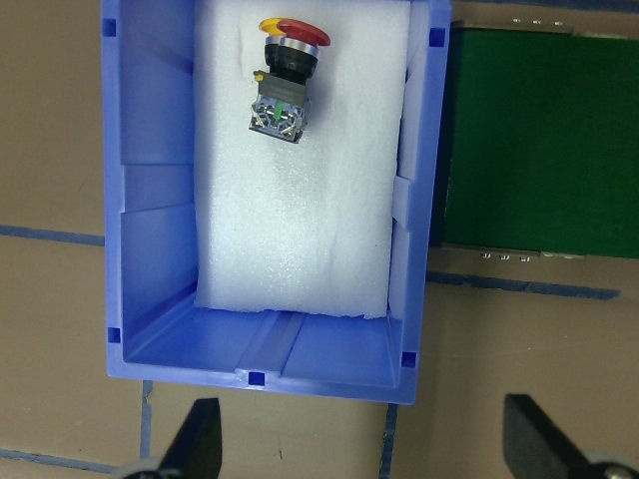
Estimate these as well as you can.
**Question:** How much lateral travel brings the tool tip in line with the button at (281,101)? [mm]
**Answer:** 42 millimetres left

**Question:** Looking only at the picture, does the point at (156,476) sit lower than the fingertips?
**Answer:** yes

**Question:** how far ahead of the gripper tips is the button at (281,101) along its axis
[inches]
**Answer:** 7.0 inches

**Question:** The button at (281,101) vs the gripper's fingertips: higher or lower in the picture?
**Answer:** higher

